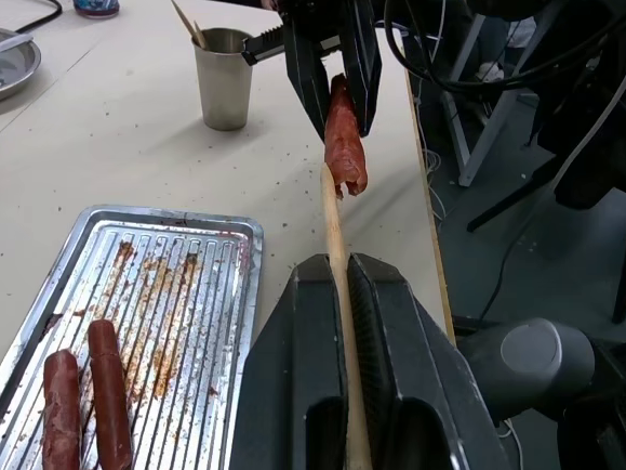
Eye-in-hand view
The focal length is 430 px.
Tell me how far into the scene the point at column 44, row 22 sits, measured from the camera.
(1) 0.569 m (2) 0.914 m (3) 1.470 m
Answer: 1
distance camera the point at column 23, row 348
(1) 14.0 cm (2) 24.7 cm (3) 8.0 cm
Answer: 2
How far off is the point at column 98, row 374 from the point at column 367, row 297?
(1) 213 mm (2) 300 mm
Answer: 1
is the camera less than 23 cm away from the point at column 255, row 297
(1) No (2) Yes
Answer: 1
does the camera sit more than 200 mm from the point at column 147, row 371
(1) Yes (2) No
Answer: 1
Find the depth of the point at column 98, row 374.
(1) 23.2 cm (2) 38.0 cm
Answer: 1
